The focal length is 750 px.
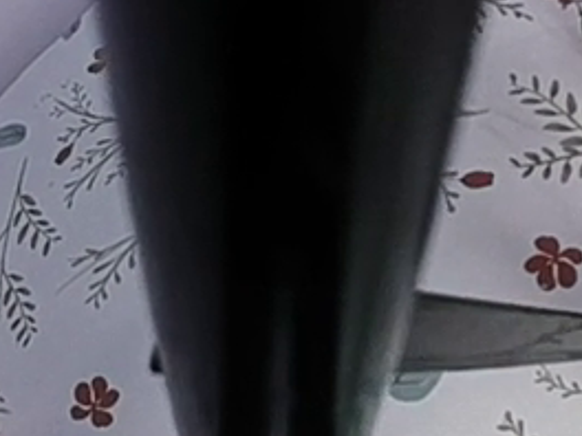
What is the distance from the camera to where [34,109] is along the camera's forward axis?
0.973ft

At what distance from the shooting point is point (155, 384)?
221 millimetres

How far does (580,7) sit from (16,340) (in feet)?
0.744

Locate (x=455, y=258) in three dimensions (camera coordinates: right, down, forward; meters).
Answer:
(0.048, 0.012, 0.216)

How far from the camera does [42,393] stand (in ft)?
0.752

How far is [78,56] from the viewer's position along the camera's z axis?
12.02 inches

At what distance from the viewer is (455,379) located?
198mm

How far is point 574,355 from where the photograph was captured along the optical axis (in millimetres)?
195

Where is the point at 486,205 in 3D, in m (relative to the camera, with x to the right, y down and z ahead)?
(0.058, -0.003, 0.221)

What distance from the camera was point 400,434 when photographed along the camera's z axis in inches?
7.67

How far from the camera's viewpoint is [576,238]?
0.681 feet

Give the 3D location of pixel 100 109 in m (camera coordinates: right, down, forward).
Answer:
(-0.075, -0.042, 0.286)

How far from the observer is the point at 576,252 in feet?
0.673
